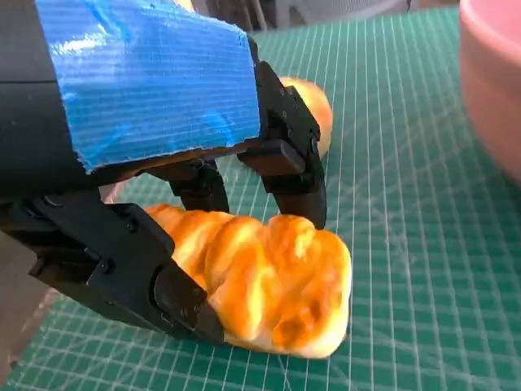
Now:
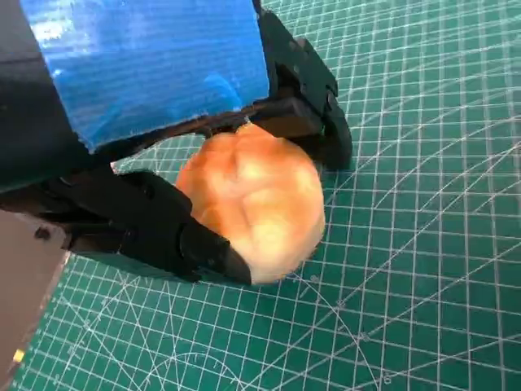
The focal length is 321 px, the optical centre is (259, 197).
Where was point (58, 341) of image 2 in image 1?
hidden
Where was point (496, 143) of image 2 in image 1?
[434, 109]
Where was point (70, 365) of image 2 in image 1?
hidden
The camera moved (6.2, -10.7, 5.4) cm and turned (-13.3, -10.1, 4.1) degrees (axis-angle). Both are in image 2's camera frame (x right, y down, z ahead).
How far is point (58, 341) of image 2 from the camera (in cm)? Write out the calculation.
Same point in image 1: hidden, so can't triangulate
Depth by eye ~ 18.8 cm
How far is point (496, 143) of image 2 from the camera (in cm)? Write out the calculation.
Same point in image 1: (434, 109)
Lens distortion: small
Corrected for the turn = (434, 109) rotated by (13.3, 10.1, -4.1) degrees = (531, -16)
Disparity in y = -16 - 143 = -159 px
Pixels from centre = -16 - 197 = -213 px
Depth = (focal length * move down - pixels from centre * move ahead) / disparity = (321 * (-10.7) - (-213) * 5.4) / (-159) = (-3434.7 - (-1150.2)) / (-159) = -2284.5 / (-159) = 14.4 cm
